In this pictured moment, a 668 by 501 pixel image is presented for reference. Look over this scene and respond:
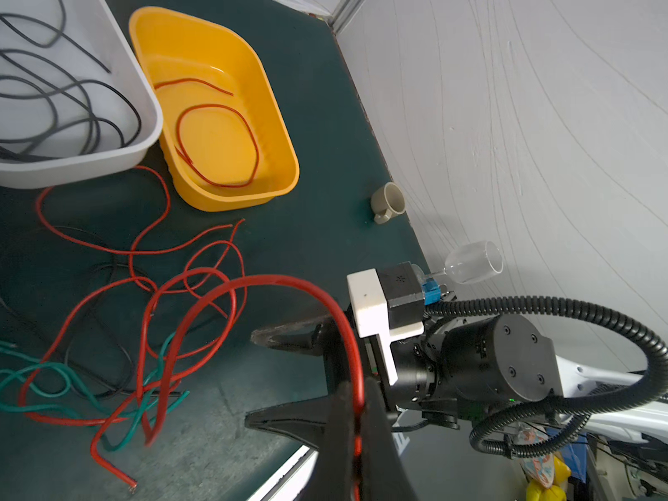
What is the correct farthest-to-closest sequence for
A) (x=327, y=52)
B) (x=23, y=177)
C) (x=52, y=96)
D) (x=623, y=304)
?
(x=327, y=52) > (x=623, y=304) > (x=52, y=96) > (x=23, y=177)

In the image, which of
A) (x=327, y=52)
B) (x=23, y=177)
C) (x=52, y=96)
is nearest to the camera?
(x=23, y=177)

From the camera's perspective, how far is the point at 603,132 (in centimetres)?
42.7

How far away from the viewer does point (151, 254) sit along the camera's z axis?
33.3cm

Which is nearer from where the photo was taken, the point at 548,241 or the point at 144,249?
the point at 144,249

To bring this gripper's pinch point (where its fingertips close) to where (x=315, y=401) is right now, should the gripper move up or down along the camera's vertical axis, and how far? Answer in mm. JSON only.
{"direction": "down", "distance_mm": 50}

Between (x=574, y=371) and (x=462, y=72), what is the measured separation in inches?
21.15

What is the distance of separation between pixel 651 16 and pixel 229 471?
0.786m

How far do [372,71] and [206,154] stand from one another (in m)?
0.507

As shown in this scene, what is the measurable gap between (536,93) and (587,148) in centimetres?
12.6

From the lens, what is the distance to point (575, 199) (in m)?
0.474

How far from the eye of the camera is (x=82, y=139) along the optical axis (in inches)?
12.46

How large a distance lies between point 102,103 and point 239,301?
26.8 centimetres

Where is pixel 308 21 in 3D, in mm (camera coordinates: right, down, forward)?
(-58, -497, 637)

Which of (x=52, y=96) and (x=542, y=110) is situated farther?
(x=542, y=110)

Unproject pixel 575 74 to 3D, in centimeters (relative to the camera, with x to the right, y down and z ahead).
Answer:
(40.5, -27.4, 43.4)

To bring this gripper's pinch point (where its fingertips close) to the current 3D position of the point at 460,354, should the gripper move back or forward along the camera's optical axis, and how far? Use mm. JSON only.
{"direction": "forward", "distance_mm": 128}

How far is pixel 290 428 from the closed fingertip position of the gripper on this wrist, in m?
0.137

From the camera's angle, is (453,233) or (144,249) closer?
(144,249)

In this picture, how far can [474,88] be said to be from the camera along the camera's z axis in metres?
0.545

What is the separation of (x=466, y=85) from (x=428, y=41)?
131mm

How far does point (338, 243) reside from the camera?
1.669 ft

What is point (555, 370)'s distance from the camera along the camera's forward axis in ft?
0.688

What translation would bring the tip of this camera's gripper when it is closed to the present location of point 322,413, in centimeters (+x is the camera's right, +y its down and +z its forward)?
(-1.3, 5.6, 10.1)

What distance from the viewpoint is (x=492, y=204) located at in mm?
574

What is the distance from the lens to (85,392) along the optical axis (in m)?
0.271

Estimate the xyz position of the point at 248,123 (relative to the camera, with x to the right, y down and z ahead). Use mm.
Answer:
(-137, -193, 458)
